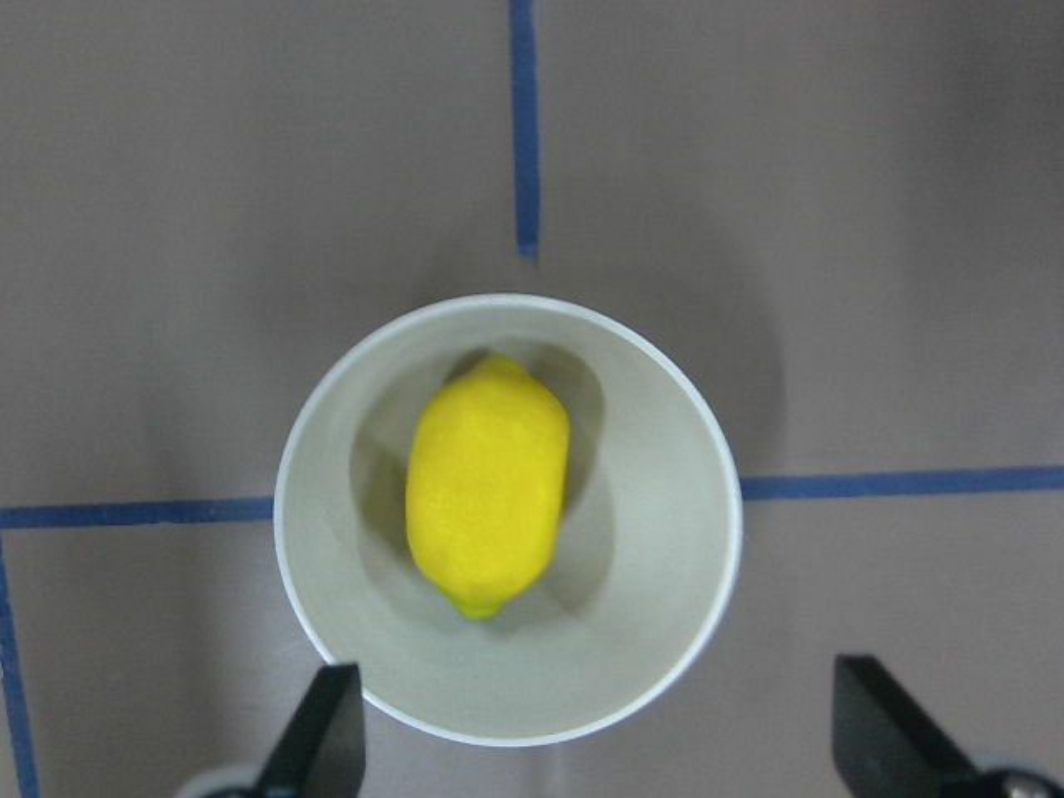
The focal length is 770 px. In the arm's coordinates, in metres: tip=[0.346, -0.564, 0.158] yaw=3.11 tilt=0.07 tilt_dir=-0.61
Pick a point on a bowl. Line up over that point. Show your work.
Bowl: at (625, 605)
Spot straight below the gripper: (587, 509)
Offset right in the image ≈ 0.014 m
Offset up in the image ≈ -0.034 m
Image right, in the arm's axes = (cos(yaw), sin(yaw)) = (cos(3.11), sin(3.11)) = (-1.000, 0.032)
Image up, in the arm's axes = (-sin(yaw), cos(yaw)) = (-0.032, -1.000)
Move = offset right × image right + offset up × image up = 0.014 × (-1.000, 0.032) + (-0.034) × (-0.032, -1.000) = (-0.013, 0.034) m
Target = tip + move = (0.346, -0.564) + (-0.013, 0.034) = (0.333, -0.530) m
Distance to move = √((-0.013)² + 0.034²) = 0.036 m
Lined up already (within 0.02 m)? 0.036 ≥ 0.02, so no
